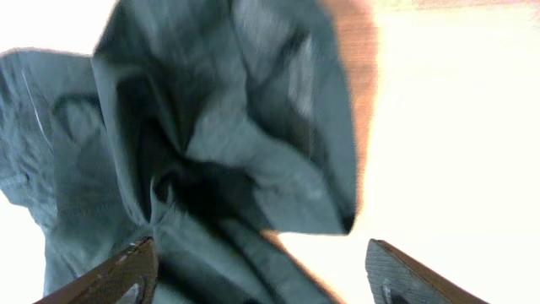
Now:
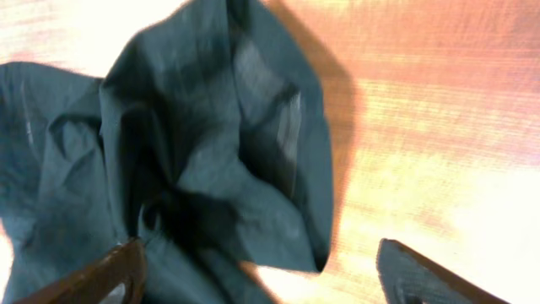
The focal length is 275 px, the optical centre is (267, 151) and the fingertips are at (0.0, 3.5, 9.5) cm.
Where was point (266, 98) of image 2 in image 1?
[272, 49]
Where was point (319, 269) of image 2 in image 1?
[347, 229]
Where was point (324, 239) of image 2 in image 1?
[349, 199]
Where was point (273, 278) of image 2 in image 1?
[298, 243]
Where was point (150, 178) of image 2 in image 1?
[157, 150]
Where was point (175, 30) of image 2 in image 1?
out of view
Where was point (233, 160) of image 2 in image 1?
[242, 121]
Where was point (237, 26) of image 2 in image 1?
out of view
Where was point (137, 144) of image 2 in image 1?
[139, 115]
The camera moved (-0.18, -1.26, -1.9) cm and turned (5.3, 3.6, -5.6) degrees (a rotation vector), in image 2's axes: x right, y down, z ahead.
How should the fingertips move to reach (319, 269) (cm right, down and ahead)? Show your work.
In image 1: (347, 229)
Lens distortion: small
Without the rotation = (347, 229) rotated by (-5.3, -3.6, 5.6) degrees = (322, 263)
Parallax in y = 263 − 269 = -6 px, too small to triangulate
Estimated depth ≈ 21.0 cm
Right of the camera = (x − centre x) × depth / focal length = (319 − 267) × 21.0 / 275 = 4.0 cm
Down from the camera = (y − centre y) × depth / focal length = (269 − 151) × 21.0 / 275 = 9.0 cm
Offset = (right, down, depth) − fingertips = (4.0, 9.0, 21.0) − (0.0, 3.5, 9.5) = (4.0, 5.5, 11.5) cm
Between the fingers? no
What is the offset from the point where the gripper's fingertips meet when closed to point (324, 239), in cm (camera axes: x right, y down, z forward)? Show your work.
In image 1: (349, 199)
Lens distortion: small
Without the rotation = (349, 199) rotated by (-5.3, -3.6, 5.6) degrees = (326, 232)
Parallax in y = 232 − 239 = -7 px, too small to triangulate
Estimated depth ≈ 22.0 cm
Right of the camera = (x − centre x) × depth / focal length = (324 − 267) × 22.0 / 275 = 4.6 cm
Down from the camera = (y − centre y) × depth / focal length = (239 − 151) × 22.0 / 275 = 7.0 cm
Offset = (right, down, depth) − fingertips = (4.6, 7.0, 22.0) − (0.0, 3.5, 9.5) = (4.6, 3.5, 12.5) cm
Between the fingers? no
